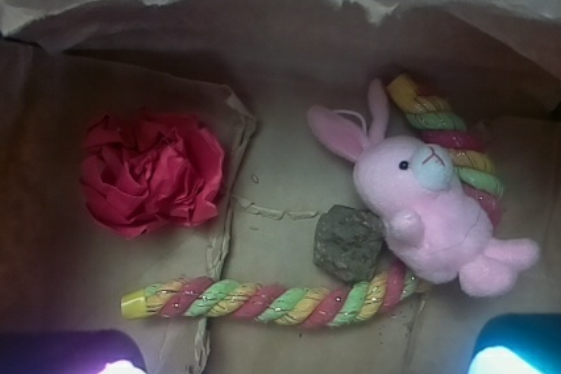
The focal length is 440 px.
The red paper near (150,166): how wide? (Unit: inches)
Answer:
2.2
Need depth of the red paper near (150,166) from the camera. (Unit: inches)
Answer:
6.8
